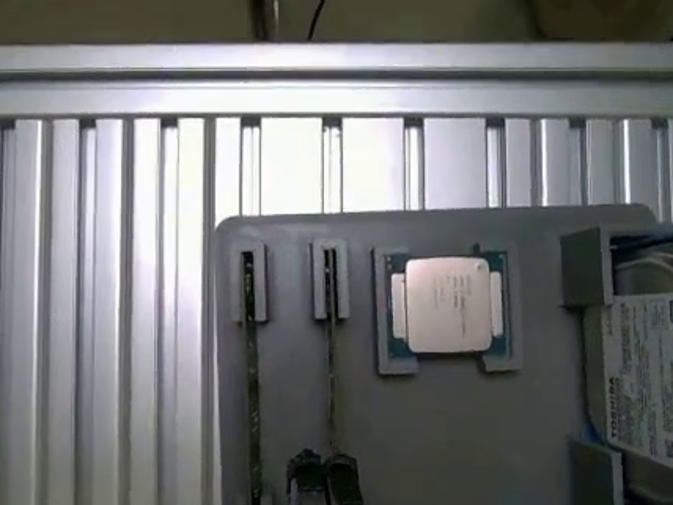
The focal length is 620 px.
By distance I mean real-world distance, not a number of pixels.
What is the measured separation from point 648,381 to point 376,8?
105.3 centimetres

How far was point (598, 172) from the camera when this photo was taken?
0.32 metres

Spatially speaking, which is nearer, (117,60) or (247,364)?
(247,364)

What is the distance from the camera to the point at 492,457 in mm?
286

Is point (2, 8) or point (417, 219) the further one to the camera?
point (2, 8)

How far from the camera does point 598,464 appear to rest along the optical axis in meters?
0.26

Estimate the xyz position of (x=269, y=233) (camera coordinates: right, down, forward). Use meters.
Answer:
(-0.032, -0.009, 0.290)

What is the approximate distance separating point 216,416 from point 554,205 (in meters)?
0.19

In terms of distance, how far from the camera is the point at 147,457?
0.919ft

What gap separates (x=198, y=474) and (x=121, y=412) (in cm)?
4.7

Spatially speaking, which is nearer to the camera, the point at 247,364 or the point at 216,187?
the point at 247,364

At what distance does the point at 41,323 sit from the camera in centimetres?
28.3

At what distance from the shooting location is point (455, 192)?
0.31 m

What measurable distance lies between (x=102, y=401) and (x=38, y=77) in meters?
0.16

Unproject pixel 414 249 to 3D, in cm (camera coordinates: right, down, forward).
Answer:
(3.5, -0.1, 29.1)

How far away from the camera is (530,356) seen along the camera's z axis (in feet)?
0.96

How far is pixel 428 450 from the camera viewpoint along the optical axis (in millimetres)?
284
